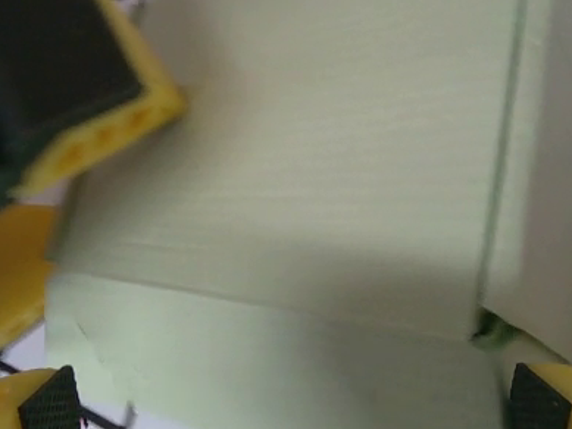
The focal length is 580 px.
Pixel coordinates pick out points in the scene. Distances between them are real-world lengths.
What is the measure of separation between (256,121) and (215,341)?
2.22 inches

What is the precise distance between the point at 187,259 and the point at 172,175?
0.093ft

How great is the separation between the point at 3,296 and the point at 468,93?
163mm

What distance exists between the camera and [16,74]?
12.0 cm

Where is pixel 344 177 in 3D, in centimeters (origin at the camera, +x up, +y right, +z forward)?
(0.8, 1.3, 12.5)

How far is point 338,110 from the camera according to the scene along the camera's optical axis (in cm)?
13.1

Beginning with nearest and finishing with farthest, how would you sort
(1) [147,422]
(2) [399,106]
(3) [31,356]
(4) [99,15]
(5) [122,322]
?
1. (2) [399,106]
2. (4) [99,15]
3. (5) [122,322]
4. (1) [147,422]
5. (3) [31,356]

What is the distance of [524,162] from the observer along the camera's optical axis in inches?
4.06

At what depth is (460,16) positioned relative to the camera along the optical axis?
118 millimetres

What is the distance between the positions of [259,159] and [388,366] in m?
0.060

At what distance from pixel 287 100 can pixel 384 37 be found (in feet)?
0.095

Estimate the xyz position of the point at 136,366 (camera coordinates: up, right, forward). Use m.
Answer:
(-0.044, -0.044, 0.170)

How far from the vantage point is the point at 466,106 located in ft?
0.364

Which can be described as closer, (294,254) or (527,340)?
(527,340)

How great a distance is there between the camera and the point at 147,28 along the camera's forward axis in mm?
205

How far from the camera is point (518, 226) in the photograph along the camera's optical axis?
3.96 inches

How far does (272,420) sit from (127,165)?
3.65 inches

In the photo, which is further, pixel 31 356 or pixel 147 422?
pixel 31 356

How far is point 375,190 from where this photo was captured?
0.119 meters

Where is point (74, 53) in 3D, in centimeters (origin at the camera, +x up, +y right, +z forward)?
(3.7, -4.9, 13.1)

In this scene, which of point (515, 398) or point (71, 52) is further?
point (71, 52)

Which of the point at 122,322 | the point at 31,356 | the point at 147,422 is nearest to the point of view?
the point at 122,322

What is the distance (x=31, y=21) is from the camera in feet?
0.426
